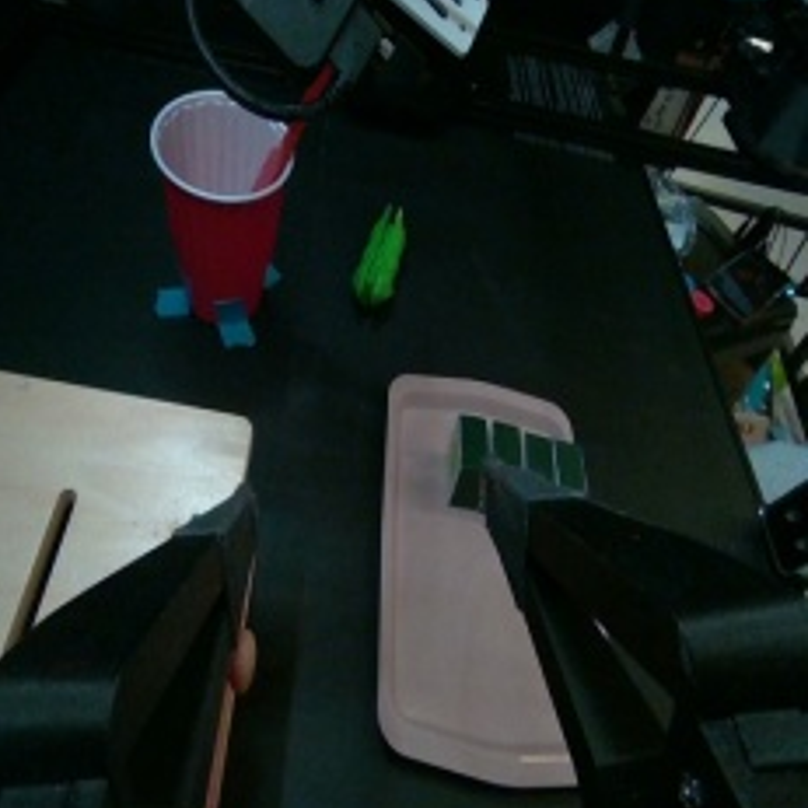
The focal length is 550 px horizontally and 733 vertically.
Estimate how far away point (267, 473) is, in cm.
41.7
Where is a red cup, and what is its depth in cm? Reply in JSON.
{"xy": [236, 218], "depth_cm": 40.0}
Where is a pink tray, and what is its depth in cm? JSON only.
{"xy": [459, 680], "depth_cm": 35.7}
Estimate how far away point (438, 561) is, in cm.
39.7
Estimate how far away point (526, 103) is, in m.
0.73
